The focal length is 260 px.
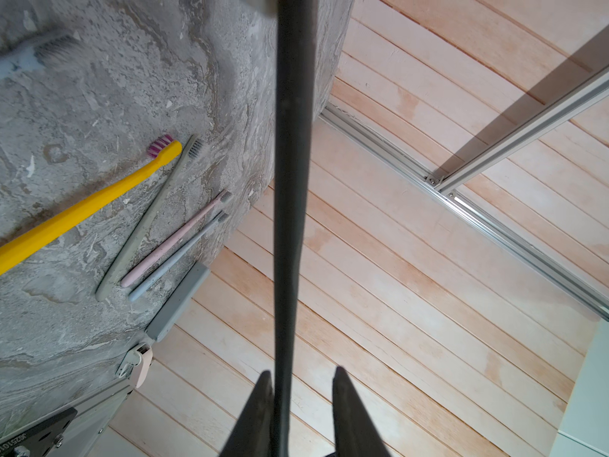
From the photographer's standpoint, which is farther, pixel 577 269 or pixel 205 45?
pixel 577 269

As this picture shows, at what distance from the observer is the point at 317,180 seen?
0.69m

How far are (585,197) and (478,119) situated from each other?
25.5cm

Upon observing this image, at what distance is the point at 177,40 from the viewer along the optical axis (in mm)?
182

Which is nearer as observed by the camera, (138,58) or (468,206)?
(138,58)

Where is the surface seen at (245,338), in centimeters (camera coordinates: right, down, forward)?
(-13.9, 24.1, 59.4)

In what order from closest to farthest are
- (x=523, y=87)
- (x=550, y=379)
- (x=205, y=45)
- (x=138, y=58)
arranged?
(x=138, y=58), (x=205, y=45), (x=523, y=87), (x=550, y=379)

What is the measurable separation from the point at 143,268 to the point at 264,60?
0.857 feet

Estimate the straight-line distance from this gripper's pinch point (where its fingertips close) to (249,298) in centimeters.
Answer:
54.4

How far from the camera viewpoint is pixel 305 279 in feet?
2.09

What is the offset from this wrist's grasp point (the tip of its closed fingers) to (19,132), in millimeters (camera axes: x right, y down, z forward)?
(-145, -98, 36)

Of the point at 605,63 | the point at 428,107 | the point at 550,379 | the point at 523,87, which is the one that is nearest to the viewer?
the point at 605,63

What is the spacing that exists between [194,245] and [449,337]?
636mm

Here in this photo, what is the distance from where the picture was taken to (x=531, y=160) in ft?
1.70

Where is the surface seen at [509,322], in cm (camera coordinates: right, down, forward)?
(53.5, 23.1, 66.5)

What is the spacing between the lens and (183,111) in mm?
225

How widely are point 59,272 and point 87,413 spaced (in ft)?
1.11

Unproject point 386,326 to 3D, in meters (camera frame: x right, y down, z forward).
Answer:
(0.204, 0.231, 0.635)

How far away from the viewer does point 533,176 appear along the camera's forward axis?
54.0 centimetres

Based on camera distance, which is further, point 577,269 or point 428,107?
point 577,269

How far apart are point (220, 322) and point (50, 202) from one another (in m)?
0.48

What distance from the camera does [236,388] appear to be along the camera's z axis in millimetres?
571

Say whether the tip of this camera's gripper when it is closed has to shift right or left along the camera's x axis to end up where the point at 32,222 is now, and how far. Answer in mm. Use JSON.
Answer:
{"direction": "left", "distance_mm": 173}

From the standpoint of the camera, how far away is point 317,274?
643mm

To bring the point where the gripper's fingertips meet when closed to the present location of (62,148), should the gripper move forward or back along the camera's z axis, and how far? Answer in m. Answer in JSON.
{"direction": "forward", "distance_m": 0.059}

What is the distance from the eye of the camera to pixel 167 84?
19.4 centimetres

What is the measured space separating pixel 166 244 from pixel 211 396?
1.361ft
